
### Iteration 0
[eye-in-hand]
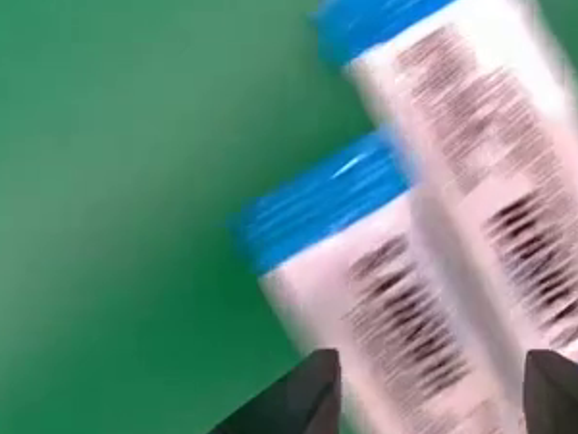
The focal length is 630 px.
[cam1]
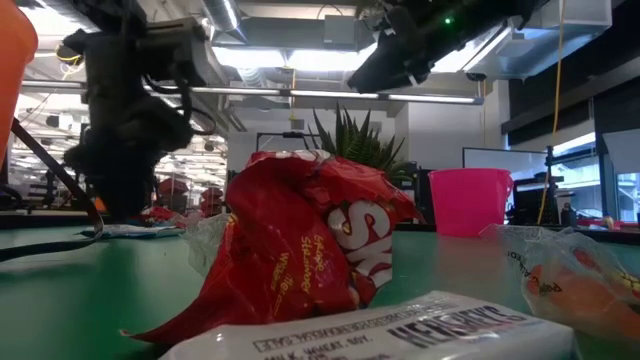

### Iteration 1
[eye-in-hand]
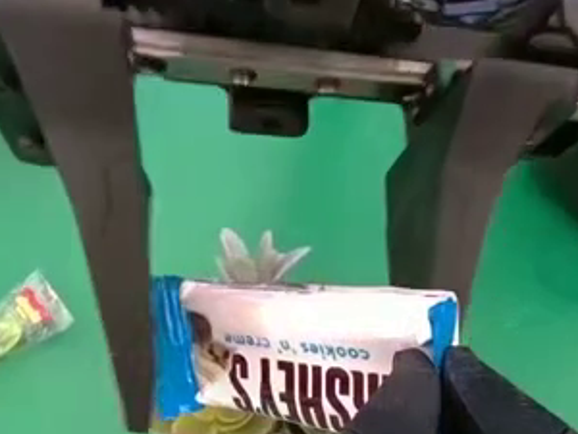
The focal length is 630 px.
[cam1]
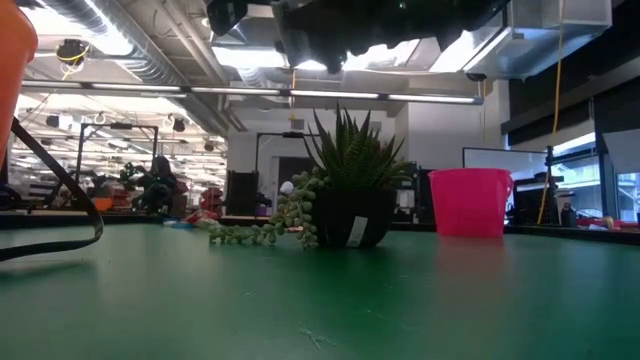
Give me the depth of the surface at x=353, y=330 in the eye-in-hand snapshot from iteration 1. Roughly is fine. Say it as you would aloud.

Four inches

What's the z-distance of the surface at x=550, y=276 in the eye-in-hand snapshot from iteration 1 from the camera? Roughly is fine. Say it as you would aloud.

Seventeen inches

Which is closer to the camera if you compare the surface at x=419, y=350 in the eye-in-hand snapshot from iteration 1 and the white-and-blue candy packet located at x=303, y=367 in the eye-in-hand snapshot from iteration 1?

The surface at x=419, y=350 in the eye-in-hand snapshot from iteration 1

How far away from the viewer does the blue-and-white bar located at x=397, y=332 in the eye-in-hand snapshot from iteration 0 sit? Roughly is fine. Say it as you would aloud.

Four inches

